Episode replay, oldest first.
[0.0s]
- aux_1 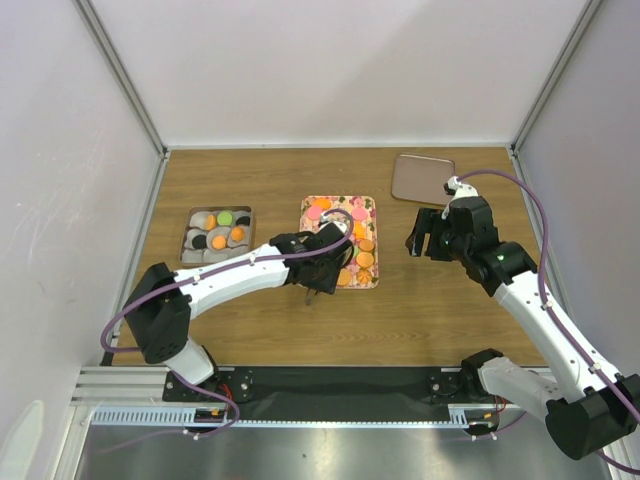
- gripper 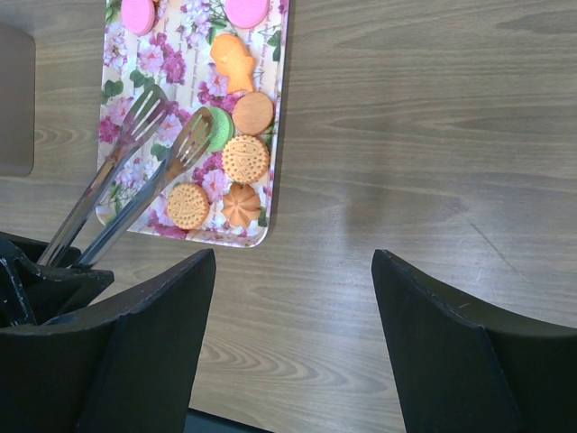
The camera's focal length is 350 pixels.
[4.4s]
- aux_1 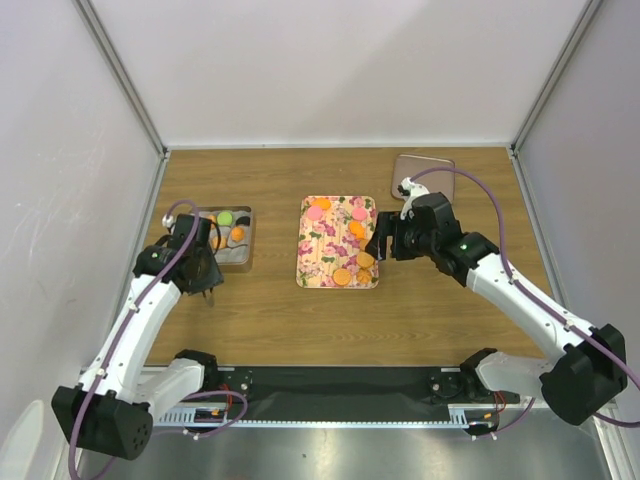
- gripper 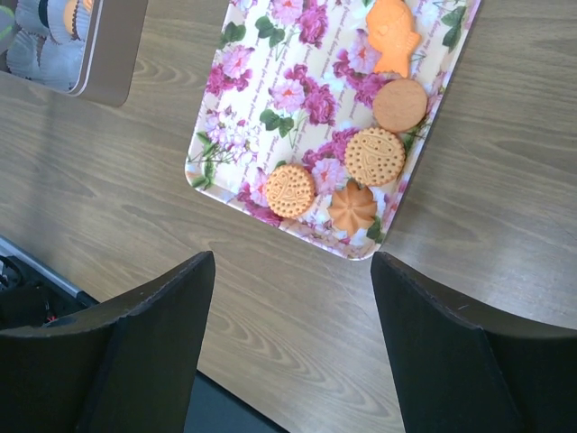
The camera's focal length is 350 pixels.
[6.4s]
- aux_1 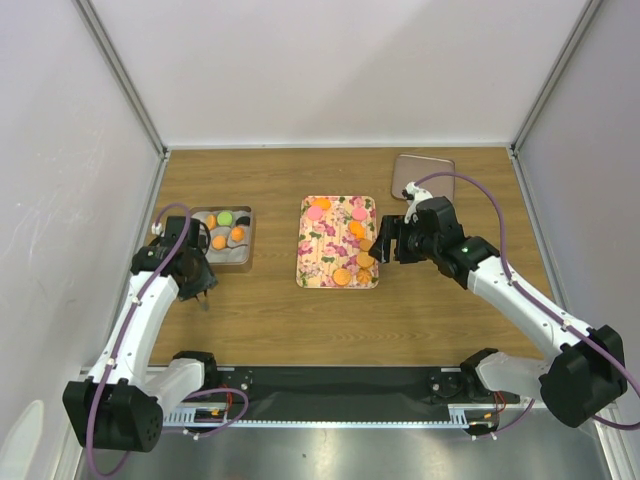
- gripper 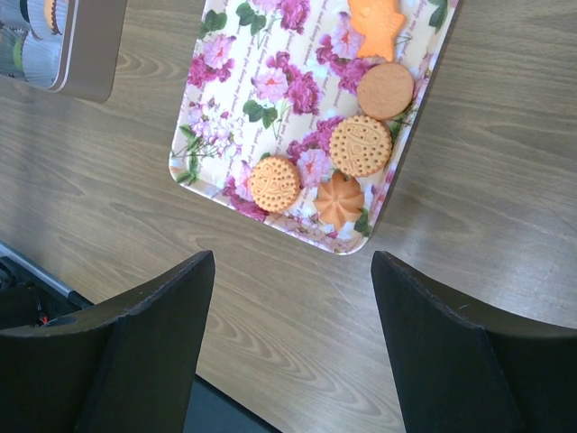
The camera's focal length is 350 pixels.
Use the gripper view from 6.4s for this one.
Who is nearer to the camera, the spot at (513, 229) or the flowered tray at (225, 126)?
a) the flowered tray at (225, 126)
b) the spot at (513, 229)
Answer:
b
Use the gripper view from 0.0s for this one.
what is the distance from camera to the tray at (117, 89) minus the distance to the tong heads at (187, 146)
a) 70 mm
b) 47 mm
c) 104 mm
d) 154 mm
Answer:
a
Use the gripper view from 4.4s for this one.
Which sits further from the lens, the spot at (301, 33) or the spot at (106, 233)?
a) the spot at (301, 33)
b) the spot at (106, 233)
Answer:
b
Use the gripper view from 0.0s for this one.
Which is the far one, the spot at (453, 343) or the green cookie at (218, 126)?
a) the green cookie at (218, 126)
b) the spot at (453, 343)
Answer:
a
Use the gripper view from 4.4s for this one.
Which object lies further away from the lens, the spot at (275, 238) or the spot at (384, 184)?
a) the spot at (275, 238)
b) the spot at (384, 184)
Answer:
a
